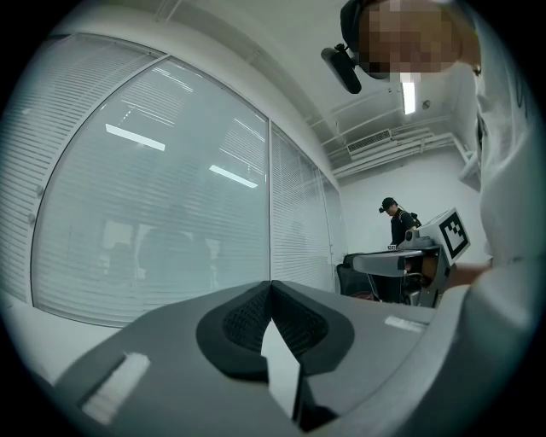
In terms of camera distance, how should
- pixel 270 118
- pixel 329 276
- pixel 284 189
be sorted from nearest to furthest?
pixel 284 189, pixel 270 118, pixel 329 276

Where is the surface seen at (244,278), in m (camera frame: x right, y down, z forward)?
(-0.139, 0.306, 0.602)

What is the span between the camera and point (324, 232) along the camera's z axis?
4.866ft

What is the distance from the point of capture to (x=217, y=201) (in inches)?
23.14

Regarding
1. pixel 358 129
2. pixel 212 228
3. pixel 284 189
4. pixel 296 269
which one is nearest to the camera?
pixel 212 228

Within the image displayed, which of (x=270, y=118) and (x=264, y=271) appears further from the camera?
(x=270, y=118)

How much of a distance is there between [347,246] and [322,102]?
2.68 meters

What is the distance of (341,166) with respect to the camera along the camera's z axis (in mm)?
2690

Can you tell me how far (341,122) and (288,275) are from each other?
2857 millimetres

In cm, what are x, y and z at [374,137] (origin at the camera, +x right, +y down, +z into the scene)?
(187.3, -146.1, 175.7)

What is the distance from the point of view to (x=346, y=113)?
1839 mm

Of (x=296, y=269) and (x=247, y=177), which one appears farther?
(x=296, y=269)

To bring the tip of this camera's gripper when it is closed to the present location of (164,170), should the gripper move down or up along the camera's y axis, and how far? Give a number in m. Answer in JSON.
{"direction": "up", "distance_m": 0.247}

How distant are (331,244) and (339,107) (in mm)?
2347

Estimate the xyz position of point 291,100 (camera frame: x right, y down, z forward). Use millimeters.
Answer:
(336, -2072, 1792)

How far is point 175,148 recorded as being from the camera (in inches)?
18.01

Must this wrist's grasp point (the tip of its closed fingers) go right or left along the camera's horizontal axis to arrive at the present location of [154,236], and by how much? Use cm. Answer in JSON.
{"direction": "left", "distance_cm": 42.6}

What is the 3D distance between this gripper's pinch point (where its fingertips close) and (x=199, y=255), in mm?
486

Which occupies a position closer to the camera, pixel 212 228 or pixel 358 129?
pixel 212 228

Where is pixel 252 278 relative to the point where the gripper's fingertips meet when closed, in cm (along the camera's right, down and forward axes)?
(-11.4, 26.6, 52.4)

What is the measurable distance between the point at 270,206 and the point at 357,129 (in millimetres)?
2868

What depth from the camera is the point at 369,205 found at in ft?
7.55

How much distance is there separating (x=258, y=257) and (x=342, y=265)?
135.7 centimetres

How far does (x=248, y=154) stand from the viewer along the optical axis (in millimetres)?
806

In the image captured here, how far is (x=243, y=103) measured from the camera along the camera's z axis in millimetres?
893

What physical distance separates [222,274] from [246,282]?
145 mm

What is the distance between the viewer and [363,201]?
7.870 feet
